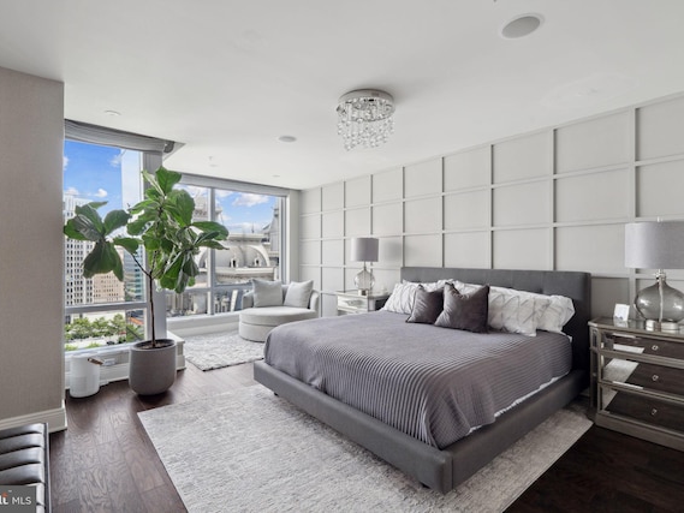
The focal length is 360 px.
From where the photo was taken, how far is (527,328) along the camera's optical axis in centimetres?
292

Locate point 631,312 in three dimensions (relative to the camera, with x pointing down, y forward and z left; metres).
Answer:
(0.47, 2.99, -2.39)

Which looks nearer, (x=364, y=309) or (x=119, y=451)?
(x=119, y=451)

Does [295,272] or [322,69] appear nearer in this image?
[322,69]

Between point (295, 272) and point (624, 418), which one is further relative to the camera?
point (295, 272)

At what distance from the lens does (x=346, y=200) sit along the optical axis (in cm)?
576

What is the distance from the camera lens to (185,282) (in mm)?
3367

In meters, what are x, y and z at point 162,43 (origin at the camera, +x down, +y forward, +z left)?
(-1.27, 2.13, 1.07)

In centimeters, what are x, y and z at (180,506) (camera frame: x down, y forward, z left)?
(129, 185, 83)

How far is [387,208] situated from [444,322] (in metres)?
2.29

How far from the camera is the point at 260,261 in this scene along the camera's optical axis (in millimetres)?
6603

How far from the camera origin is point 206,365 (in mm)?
4052

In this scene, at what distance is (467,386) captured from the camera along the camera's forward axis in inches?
79.7

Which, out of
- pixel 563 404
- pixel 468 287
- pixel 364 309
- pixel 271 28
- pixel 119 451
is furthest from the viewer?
pixel 364 309

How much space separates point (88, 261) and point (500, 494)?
3280 mm

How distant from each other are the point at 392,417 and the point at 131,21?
264 centimetres

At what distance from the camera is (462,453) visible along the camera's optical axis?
1.86 m

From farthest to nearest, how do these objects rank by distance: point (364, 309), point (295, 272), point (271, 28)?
point (295, 272), point (364, 309), point (271, 28)

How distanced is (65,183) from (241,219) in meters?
2.81

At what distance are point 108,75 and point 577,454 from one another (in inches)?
160

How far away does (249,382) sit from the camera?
11.8ft

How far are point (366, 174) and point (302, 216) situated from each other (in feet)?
5.90

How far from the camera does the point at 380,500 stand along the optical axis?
189 cm
